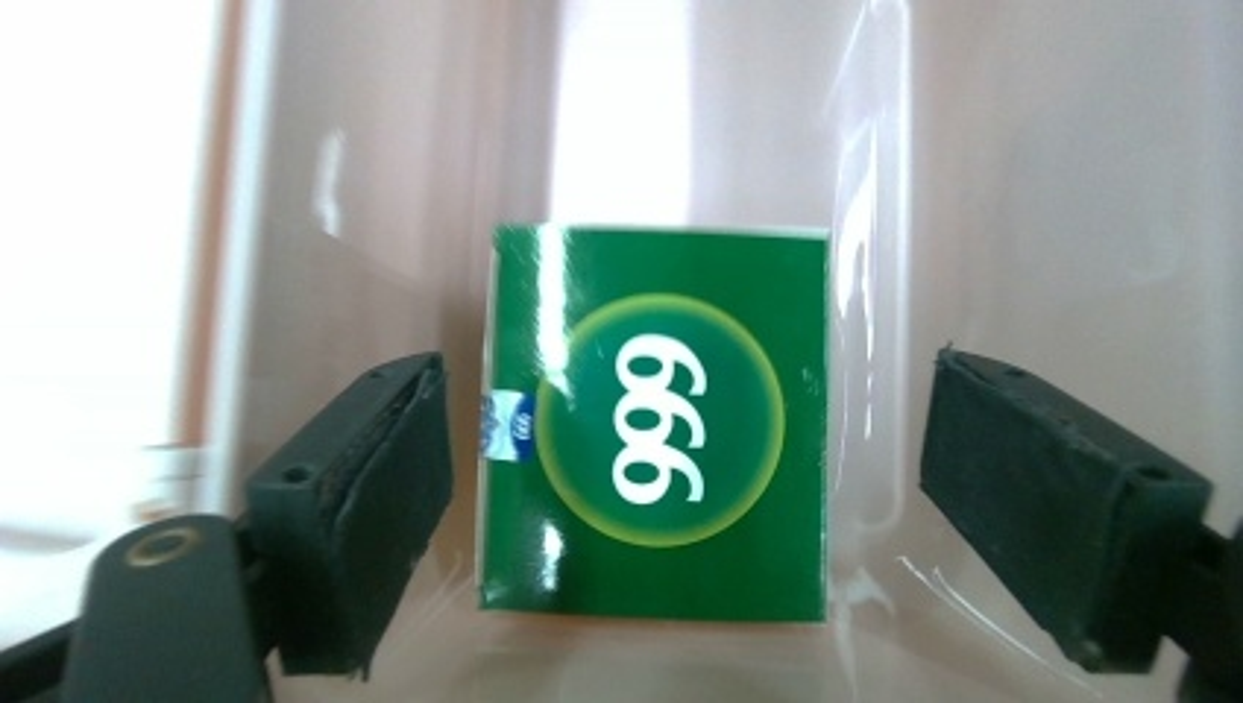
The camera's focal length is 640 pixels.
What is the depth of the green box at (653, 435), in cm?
14.2
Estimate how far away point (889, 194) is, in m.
0.229
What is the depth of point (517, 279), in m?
0.146
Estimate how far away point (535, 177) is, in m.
0.232
